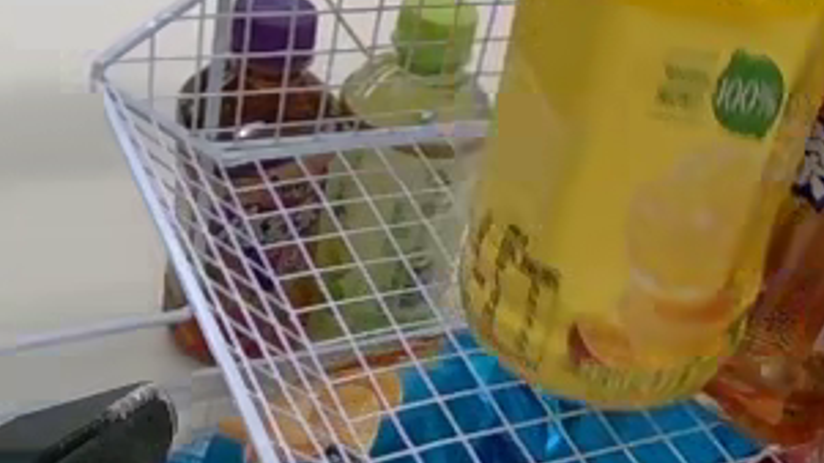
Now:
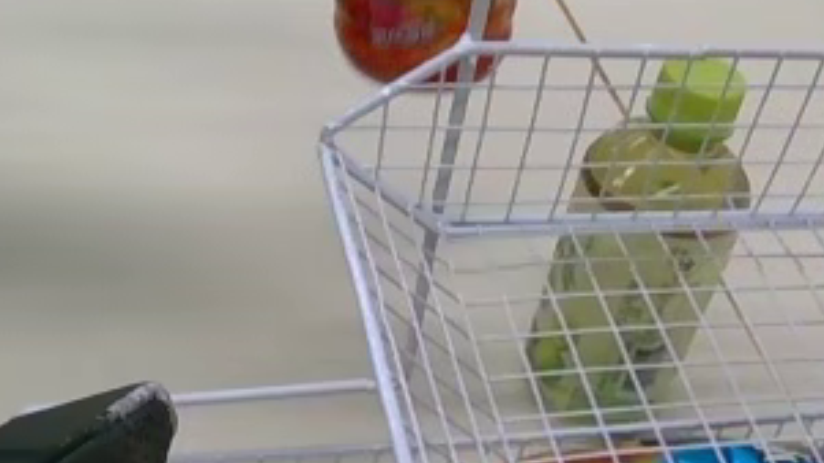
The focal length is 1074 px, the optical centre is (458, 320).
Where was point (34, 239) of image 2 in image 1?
out of view
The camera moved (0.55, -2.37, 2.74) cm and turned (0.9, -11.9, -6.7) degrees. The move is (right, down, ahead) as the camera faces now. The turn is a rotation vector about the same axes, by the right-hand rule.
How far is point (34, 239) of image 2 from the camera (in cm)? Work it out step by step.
Same point in image 1: out of view, so can't triangulate
Estimated depth ≈ 47.9 cm
